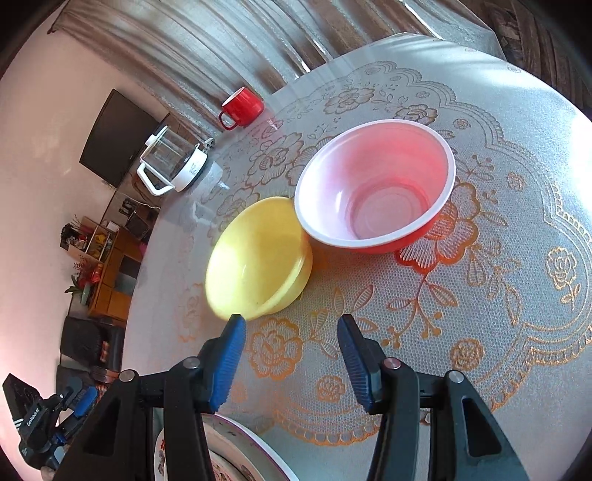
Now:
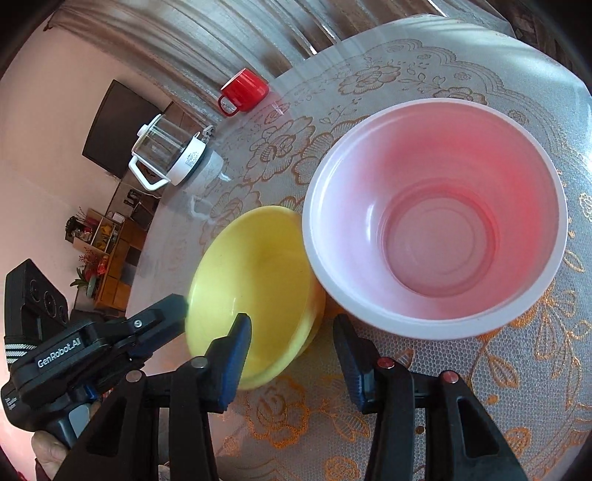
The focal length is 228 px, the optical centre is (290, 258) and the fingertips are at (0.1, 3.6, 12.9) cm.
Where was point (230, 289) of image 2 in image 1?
[240, 262]
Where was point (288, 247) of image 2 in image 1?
[284, 227]
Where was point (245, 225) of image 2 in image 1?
[254, 212]
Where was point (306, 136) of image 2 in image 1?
[297, 149]
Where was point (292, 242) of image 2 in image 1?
[287, 222]
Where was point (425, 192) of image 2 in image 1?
[379, 184]
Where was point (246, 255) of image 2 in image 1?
[253, 234]
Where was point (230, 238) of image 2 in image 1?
[241, 222]
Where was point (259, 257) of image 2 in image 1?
[263, 236]
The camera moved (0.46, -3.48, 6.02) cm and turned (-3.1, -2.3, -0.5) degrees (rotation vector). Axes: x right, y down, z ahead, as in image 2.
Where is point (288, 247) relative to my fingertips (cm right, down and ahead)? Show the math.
Match in image 1: (284, 227)
Lens distortion: small
Corrected for the turn = (284, 227) rotated by (3.1, 2.3, 0.5) degrees = (293, 214)
Parallax in y = 214 - 247 = -33 px
Pixels from centre = 214 - 258 = -44 px
Depth = (focal length · move down - pixels from centre · move ahead) / parallax = (228 · (-3.48) - (-44) · 6.02) / (-33) = (-793.44 - (-264.88)) / (-33) = -528.56 / (-33) = 16.0 cm
Right of the camera = (x - centre x) · depth / focal length = (288 - 290) · 16.0 / 228 = -0.1 cm
Down from the camera = (y - centre y) · depth / focal length = (247 - 258) · 16.0 / 228 = -0.8 cm
Offset = (right, down, depth) - fingertips = (-0.1, -0.8, 16.0) - (0.1, 3.6, 12.9) = (-0.2, -4.4, 3.1) cm
Between the fingers? no
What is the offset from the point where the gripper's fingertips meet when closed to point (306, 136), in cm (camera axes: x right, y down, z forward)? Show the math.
Match in image 1: (297, 149)
Lens distortion: too large to triangulate
Estimated depth ≈ 23.6 cm
Right of the camera ≈ 1.9 cm
Down from the camera ≈ -14.1 cm
Offset = (right, down, depth) - fingertips = (1.9, -14.1, 23.6) - (0.1, 3.6, 12.9) = (1.8, -17.7, 10.7) cm
Between the fingers? no
